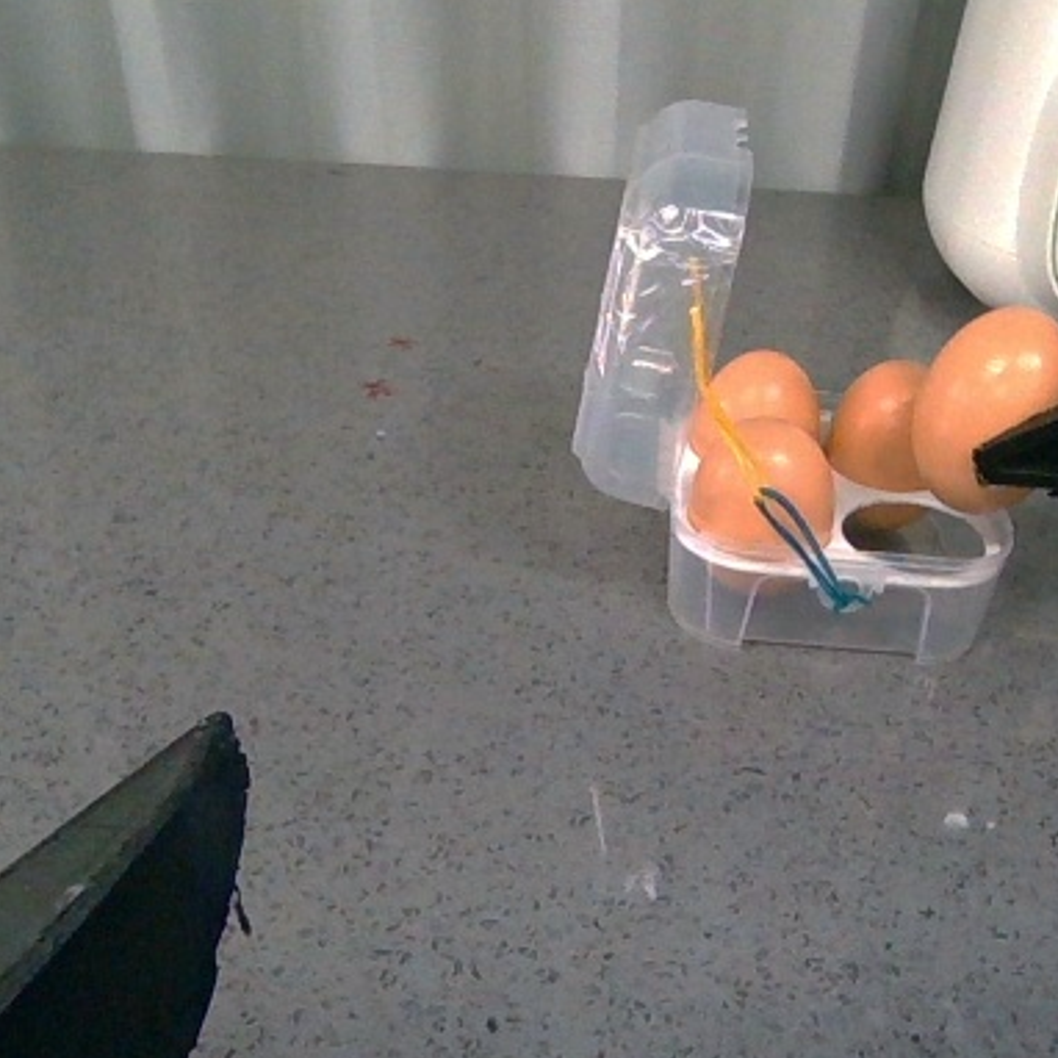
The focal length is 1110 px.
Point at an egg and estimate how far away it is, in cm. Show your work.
Location: (1006, 366)
Edges: (943, 499), (1037, 311)
Span in the image = √((1037 − 943)² + (499 − 311)²) = 210 px
Actual span ≈ 5.5 cm
Depth = focal length × actual span ÷ span in the image = 1110 × 5.5 ÷ 210 = 29.1 cm
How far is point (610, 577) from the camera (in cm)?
35.2
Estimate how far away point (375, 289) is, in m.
0.56
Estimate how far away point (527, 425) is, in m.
0.44
